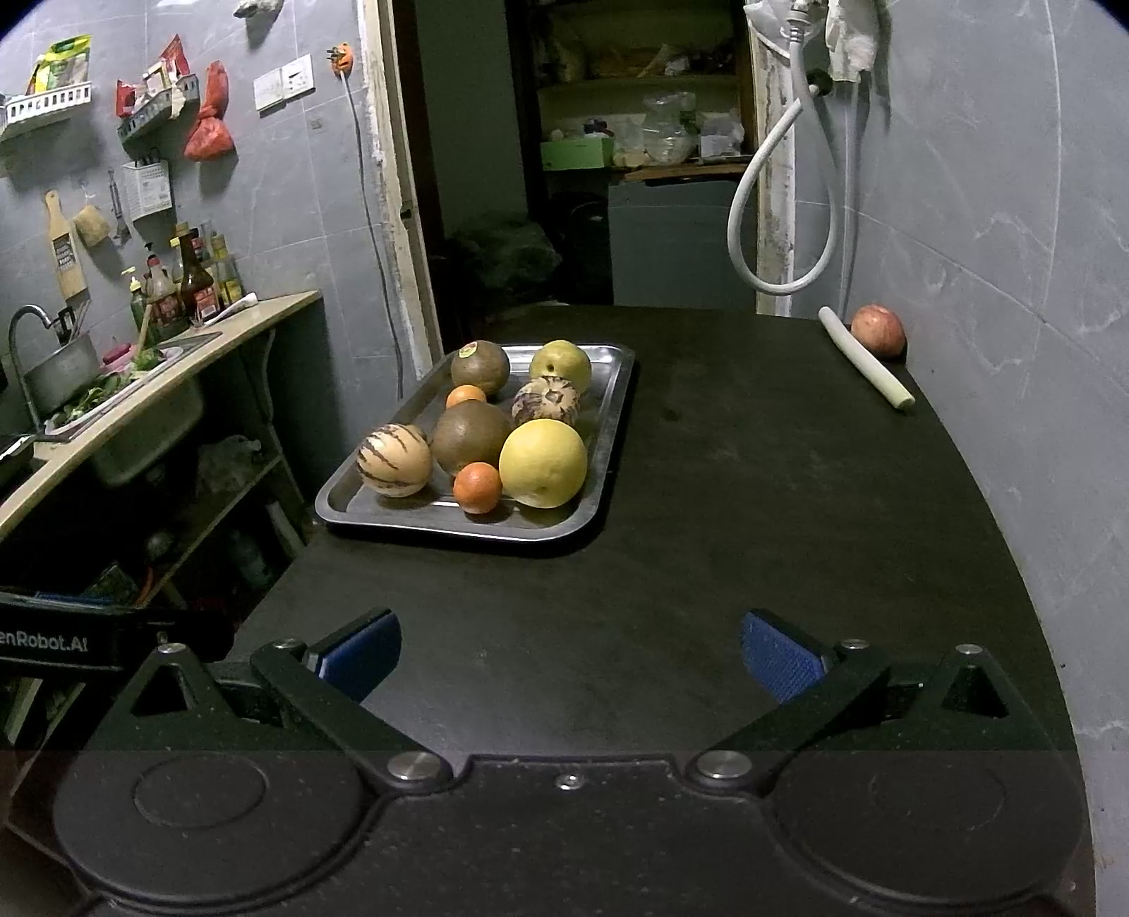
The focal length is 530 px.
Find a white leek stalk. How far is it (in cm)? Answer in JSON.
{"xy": [865, 357], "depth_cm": 47.5}
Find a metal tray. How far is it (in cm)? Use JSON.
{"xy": [607, 452], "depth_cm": 38.4}
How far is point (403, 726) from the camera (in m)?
0.227
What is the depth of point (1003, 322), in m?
0.289
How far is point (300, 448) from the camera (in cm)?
137.8
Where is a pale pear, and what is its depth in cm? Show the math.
Position in the image: (562, 364)
Endpoints: (534, 354), (591, 374)
Size in the image = √((591 - 534)² + (374 - 354)²) = 60 px
Physical size ≈ 5.3 cm
Depth = focal length × physical size / size in the image = 530 × 5.3 / 60 = 46.8 cm
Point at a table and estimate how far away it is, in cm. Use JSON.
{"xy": [741, 494], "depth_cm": 35.3}
